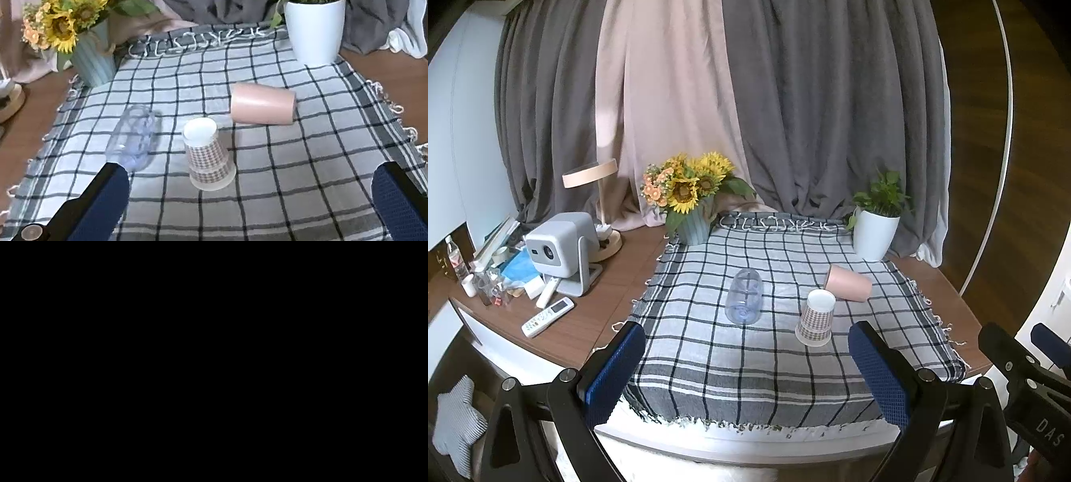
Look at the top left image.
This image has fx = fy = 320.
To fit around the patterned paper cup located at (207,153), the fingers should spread 5.8 centimeters.
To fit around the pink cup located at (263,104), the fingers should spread 6.7 centimeters.
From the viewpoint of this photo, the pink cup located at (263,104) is 53.5 centimeters away.
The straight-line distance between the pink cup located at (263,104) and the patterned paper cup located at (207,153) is 14.9 centimeters.
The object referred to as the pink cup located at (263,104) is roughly 10.9 centimeters long.
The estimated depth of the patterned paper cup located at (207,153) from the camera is 42.4 centimeters.
